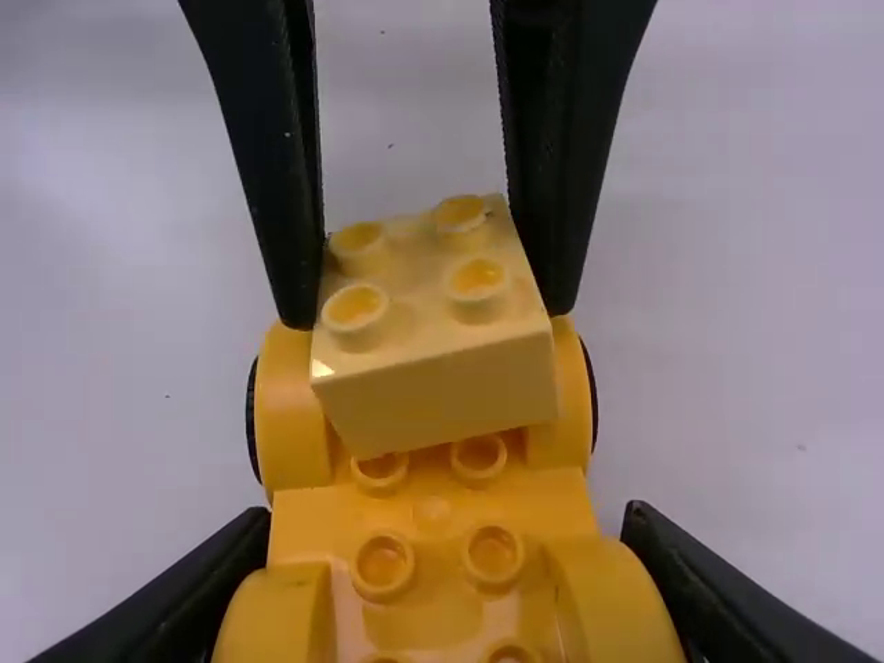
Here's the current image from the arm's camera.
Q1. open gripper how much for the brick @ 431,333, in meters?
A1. 0.033 m

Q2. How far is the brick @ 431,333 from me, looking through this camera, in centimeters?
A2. 7.5 cm

